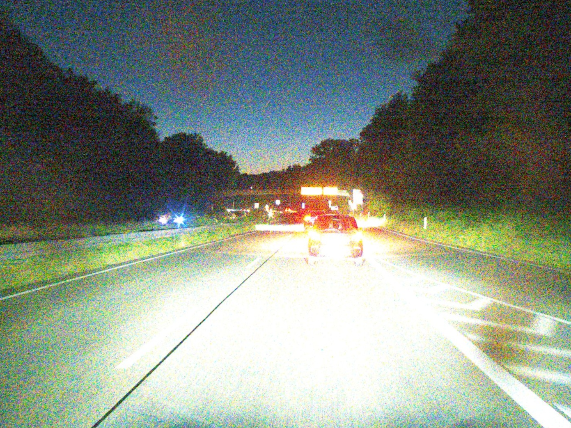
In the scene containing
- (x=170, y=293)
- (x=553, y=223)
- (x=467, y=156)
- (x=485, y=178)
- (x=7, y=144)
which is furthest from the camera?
(x=7, y=144)

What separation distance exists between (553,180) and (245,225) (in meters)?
34.9

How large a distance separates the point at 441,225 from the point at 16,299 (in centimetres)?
2974

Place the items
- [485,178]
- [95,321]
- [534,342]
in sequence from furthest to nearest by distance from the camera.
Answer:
1. [485,178]
2. [95,321]
3. [534,342]

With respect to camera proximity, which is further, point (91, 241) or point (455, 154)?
point (455, 154)

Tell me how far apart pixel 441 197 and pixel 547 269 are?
3392 centimetres

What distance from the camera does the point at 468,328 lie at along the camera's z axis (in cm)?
898

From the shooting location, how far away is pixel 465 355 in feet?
23.8

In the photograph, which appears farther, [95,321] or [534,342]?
[95,321]

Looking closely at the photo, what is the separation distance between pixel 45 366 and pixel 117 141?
7536 cm

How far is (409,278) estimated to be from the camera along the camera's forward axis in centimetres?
1612

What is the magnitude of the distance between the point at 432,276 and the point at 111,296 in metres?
8.21

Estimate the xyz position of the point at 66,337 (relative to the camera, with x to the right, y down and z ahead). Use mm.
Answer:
(-2669, 1437, 8296)

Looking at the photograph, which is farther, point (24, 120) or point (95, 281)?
point (24, 120)

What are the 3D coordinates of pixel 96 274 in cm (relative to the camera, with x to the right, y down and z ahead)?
(-462, 140, 1657)

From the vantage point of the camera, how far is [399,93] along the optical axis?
252 ft

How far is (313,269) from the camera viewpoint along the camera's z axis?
716 inches

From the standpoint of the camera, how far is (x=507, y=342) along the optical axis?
8.09 m

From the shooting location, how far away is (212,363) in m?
6.82

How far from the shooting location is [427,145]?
138ft

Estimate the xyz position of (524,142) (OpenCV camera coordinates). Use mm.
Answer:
(8878, -2548, 24100)

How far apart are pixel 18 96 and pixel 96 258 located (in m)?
45.5

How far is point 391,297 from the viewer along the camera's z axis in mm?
12416
